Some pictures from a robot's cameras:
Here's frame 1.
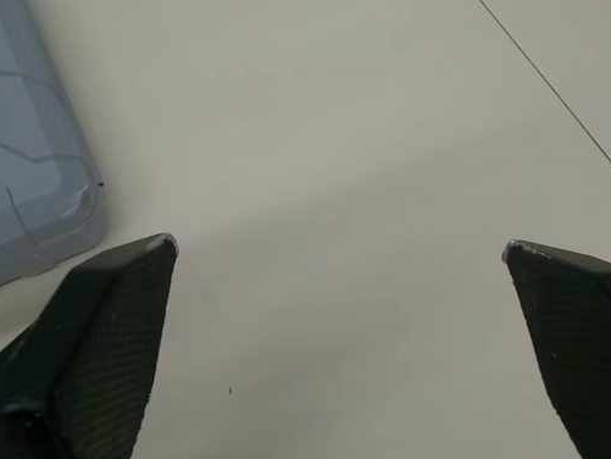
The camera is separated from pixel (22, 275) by 189 millimetres.
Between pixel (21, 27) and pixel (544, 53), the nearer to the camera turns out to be pixel (21, 27).
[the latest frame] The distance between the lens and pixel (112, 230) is 204 millimetres.
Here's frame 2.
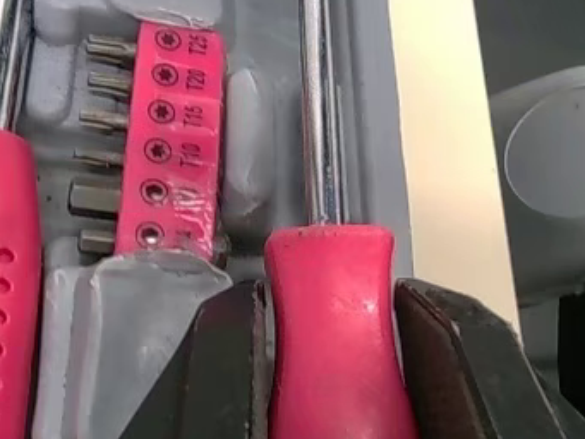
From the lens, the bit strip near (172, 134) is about 113 millimetres away.
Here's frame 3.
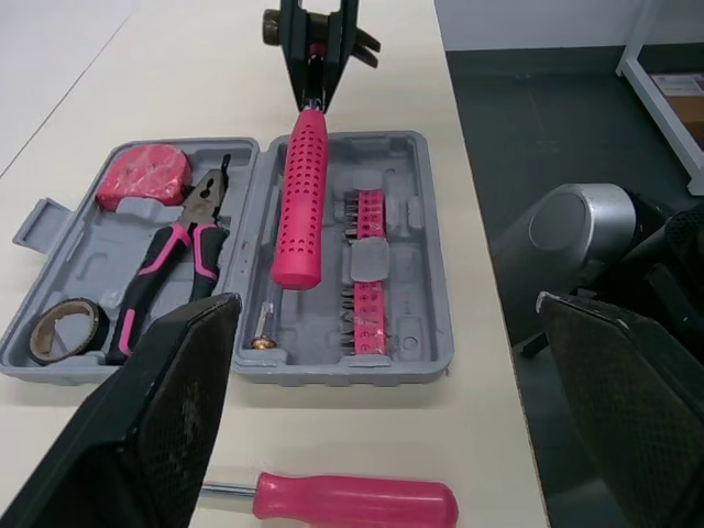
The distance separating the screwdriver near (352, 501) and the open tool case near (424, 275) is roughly 127 millimetres.
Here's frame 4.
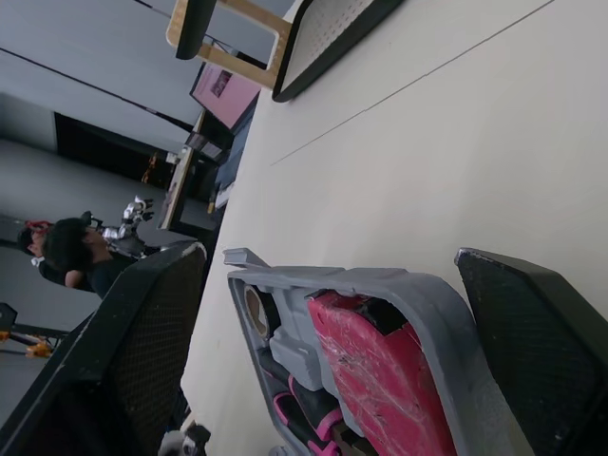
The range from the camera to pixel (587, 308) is 64 millimetres.
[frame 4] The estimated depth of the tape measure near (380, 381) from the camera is 101 millimetres.
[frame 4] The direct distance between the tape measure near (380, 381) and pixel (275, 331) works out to 119 millimetres.
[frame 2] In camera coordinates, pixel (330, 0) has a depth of 137 millimetres.
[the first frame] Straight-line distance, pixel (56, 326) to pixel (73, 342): 4 millimetres.
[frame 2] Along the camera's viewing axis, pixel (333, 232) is 93 millimetres out.
